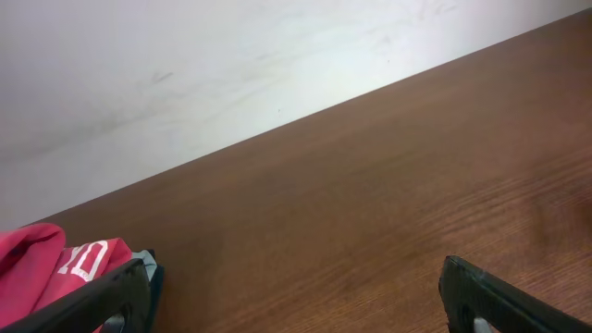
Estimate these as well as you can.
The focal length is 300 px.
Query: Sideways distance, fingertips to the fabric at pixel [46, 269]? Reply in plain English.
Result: In the left-right direction, the fabric at pixel [46, 269] is displaced from the claw by 19.1 centimetres to the left.
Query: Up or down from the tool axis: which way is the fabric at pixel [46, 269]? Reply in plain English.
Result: To aim directly at the fabric at pixel [46, 269], the end effector must shift, in its own frame, down.
